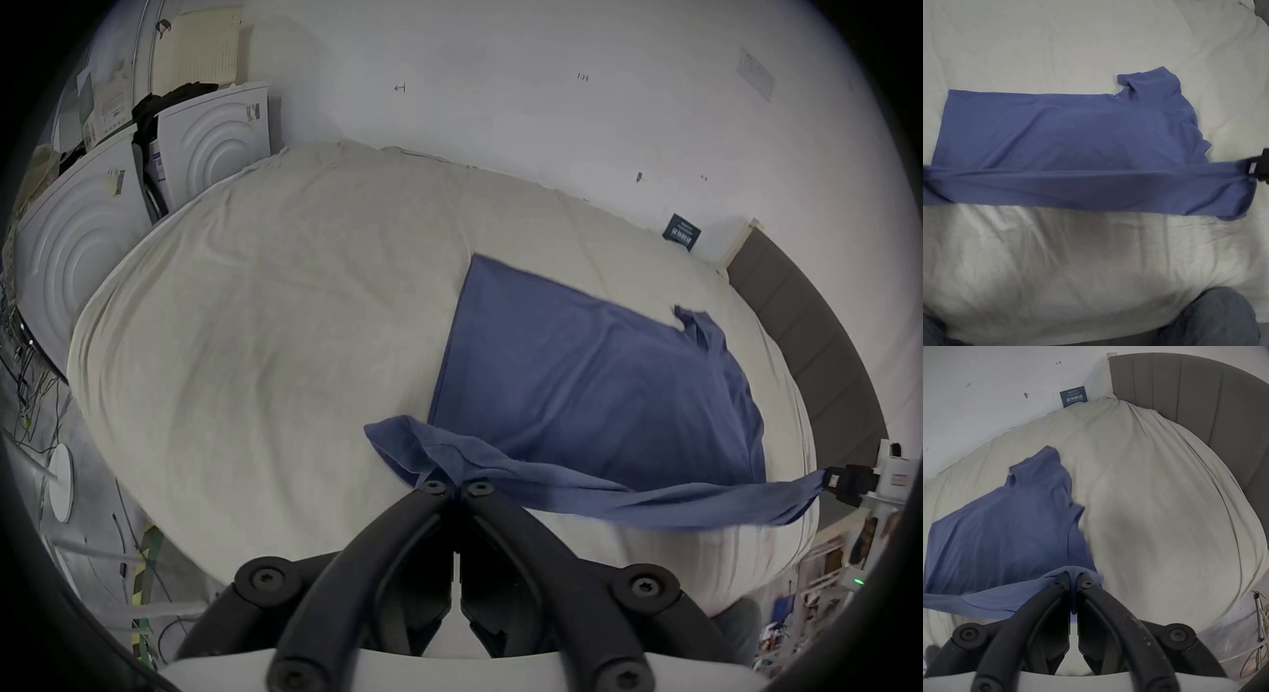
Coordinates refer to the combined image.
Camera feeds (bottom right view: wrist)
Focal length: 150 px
[request] camera to the point at <1036, 527> distance pls
Options: 0.164 m | 0.299 m | 0.090 m | 0.546 m
[reply] 0.299 m
[request] Is the point at <959, 489> in excess of 0.2 m from the lens?
Options: Yes | No
[reply] Yes
[request] Tell me the depth offset from the point at <1000, 542> to the point at <1164, 398>.
Options: 0.124 m | 0.088 m
[reply] 0.088 m
